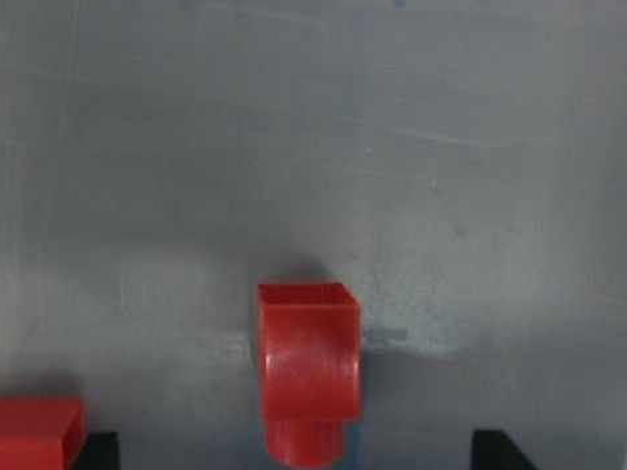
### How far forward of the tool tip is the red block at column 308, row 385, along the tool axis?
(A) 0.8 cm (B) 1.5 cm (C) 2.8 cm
C

